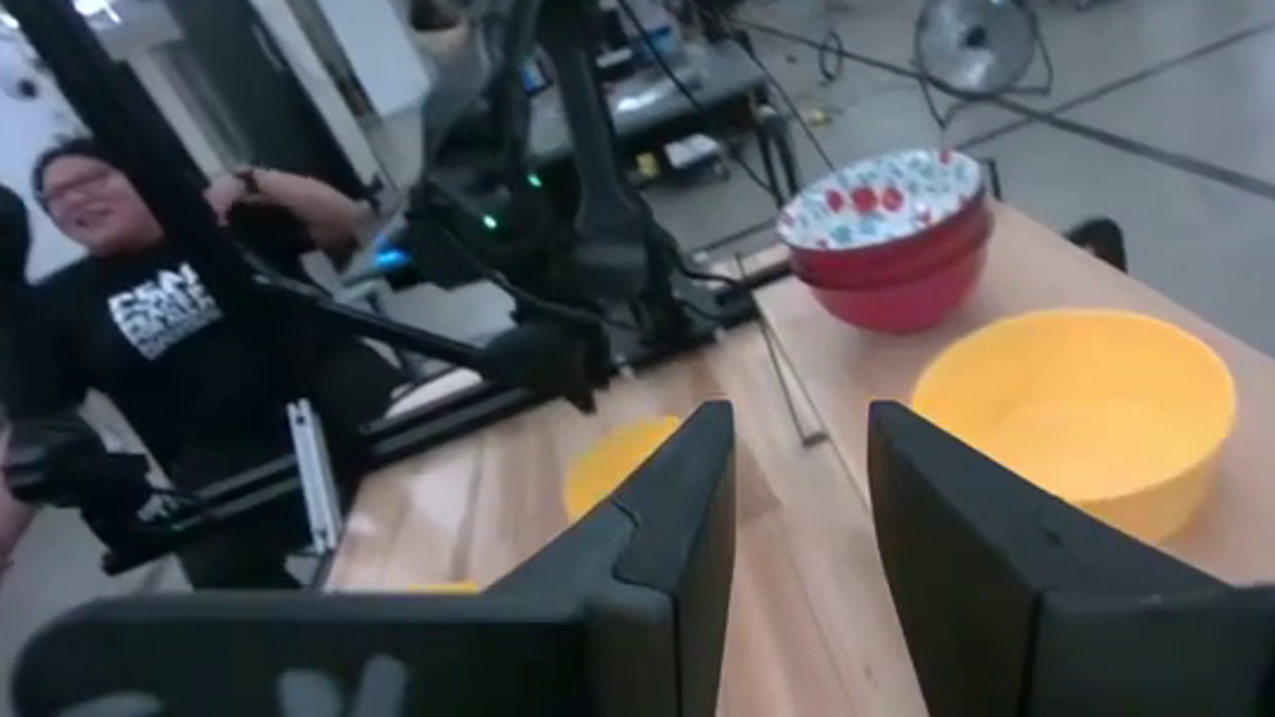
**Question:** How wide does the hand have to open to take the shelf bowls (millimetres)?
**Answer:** 110

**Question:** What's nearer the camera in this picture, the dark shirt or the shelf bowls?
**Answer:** shelf bowls

